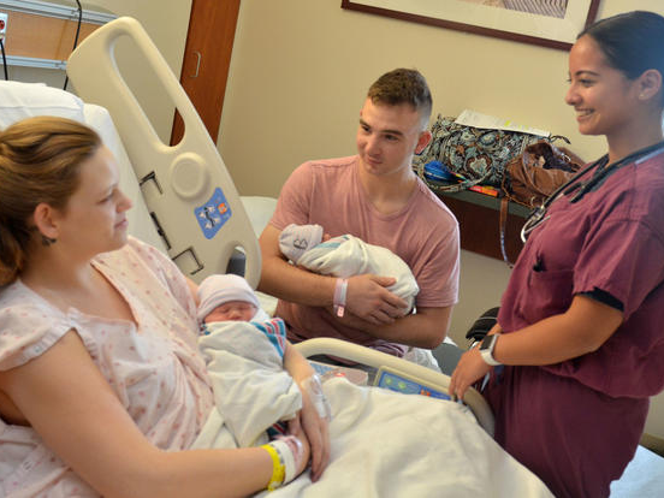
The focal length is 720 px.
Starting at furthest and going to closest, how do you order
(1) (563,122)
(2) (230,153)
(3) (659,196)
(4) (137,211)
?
(2) (230,153)
(1) (563,122)
(4) (137,211)
(3) (659,196)

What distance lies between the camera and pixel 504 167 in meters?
3.56

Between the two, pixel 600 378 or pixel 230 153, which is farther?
pixel 230 153

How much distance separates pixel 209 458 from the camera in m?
1.23

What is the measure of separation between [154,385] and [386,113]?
1.17 m

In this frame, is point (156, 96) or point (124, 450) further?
point (156, 96)

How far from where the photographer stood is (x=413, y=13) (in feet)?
13.0

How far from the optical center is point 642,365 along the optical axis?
1.58m

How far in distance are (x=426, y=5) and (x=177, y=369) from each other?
3077mm

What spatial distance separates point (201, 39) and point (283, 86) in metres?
0.54

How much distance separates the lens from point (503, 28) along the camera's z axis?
3797 millimetres

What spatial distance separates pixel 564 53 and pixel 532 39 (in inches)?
7.2

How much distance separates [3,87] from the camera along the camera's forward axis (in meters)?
1.68

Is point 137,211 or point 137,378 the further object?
point 137,211

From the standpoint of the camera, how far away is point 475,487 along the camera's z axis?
1.43m

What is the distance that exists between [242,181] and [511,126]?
176 centimetres

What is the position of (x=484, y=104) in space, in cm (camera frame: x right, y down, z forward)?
(82, -78, 389)

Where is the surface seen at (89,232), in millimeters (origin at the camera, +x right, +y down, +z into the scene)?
(-418, -28, 1251)

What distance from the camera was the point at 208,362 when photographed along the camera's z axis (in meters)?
1.52

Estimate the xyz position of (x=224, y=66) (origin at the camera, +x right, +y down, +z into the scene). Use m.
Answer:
(-0.65, -1.10, 4.38)

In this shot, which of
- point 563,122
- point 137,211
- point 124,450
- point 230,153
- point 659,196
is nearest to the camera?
point 124,450

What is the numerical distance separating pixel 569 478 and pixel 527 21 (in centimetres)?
273

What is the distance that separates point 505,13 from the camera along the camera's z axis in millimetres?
3787
